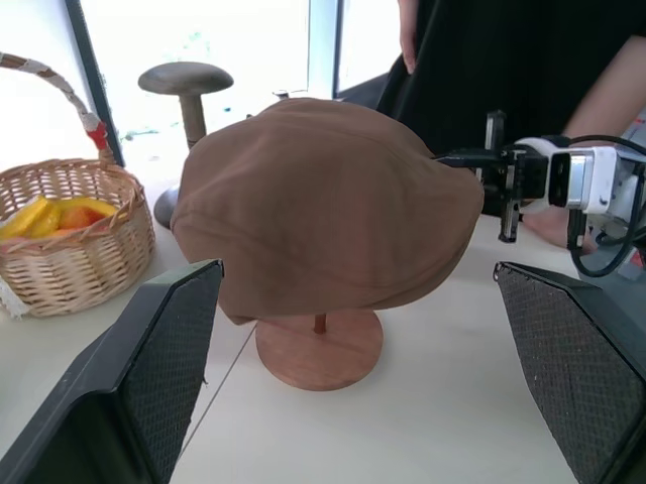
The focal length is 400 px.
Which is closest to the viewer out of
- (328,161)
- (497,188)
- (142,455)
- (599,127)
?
(142,455)

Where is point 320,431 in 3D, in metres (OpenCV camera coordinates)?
(-0.002, 0.164, 0.346)

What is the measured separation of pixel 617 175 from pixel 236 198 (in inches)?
11.72

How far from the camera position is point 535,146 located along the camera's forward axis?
13.70 inches

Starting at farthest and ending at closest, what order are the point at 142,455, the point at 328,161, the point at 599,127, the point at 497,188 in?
the point at 599,127 → the point at 497,188 → the point at 328,161 → the point at 142,455

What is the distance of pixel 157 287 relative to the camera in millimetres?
76

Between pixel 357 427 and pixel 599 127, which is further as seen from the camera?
pixel 599 127

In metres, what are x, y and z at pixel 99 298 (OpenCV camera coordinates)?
(-0.245, 0.061, 0.434)

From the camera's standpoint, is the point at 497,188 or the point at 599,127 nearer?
the point at 497,188

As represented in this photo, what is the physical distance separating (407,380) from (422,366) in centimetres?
2.5

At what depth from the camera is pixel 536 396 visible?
0.086 metres

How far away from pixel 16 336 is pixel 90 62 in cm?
69.8

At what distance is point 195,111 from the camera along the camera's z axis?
0.524m

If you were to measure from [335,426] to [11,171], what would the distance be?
0.488 metres

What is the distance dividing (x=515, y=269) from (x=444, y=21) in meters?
0.572

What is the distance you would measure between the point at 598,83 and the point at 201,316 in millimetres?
648

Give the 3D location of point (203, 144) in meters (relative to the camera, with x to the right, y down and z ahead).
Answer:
(-0.091, -0.076, 0.303)

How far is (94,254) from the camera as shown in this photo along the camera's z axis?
16.02 inches

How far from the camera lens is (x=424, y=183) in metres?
0.265

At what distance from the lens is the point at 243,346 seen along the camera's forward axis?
0.415 m

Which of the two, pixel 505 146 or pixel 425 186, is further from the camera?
pixel 505 146

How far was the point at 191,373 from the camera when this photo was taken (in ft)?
0.269

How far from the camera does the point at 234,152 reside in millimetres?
281
